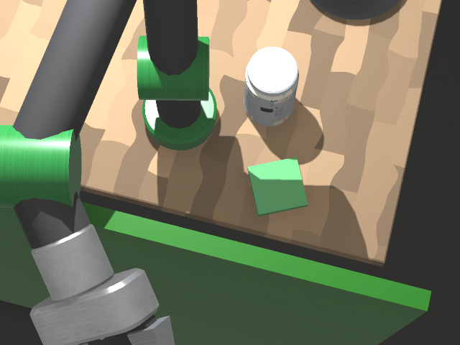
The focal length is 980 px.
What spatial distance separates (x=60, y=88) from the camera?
874 mm

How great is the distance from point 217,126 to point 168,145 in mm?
76

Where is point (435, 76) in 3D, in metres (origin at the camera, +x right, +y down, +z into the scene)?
(0.455, -0.213, 2.164)

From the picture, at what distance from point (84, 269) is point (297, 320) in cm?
40.1

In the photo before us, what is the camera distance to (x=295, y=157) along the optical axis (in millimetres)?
1316

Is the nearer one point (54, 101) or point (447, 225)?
point (54, 101)

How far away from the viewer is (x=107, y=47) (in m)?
0.89

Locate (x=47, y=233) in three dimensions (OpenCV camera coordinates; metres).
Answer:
(-0.164, 0.055, 0.879)

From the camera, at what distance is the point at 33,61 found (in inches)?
53.65

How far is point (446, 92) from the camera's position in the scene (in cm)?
215.4

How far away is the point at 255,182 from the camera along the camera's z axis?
1.31 meters

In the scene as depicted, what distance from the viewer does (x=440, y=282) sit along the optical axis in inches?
80.26

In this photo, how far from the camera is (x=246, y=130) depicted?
1.34 m

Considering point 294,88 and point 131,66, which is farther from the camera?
point 131,66

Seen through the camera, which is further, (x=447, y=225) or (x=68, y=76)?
(x=447, y=225)

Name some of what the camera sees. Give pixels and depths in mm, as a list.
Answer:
- tile (277, 186): 1305 mm

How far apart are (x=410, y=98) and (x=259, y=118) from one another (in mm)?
217

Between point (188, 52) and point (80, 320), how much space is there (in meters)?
0.36
